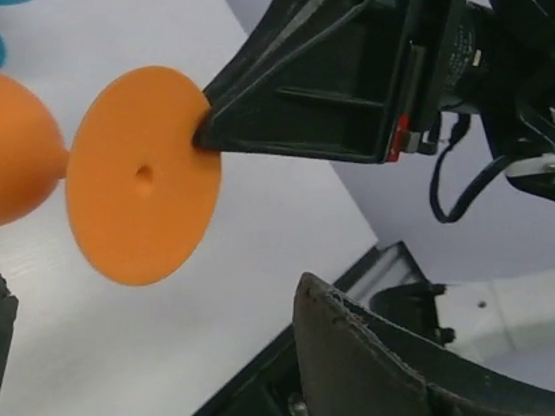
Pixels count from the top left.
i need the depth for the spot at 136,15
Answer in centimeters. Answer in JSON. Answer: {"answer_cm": 69.0}
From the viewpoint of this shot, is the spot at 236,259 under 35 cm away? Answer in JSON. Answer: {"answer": false}
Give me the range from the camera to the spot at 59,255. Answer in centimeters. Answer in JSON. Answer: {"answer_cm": 46.3}
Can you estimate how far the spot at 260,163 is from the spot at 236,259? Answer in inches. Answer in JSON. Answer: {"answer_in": 6.3}
